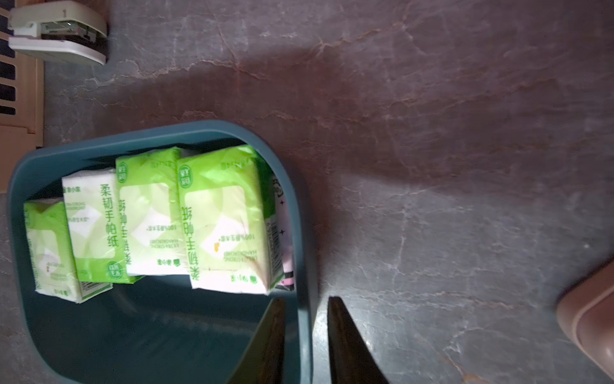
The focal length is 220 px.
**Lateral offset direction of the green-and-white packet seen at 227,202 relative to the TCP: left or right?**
left

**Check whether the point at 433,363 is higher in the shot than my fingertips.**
no

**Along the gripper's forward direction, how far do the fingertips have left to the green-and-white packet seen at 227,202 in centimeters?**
3.7

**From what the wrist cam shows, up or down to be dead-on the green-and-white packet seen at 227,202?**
up

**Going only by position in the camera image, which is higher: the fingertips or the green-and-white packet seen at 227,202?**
the green-and-white packet seen at 227,202

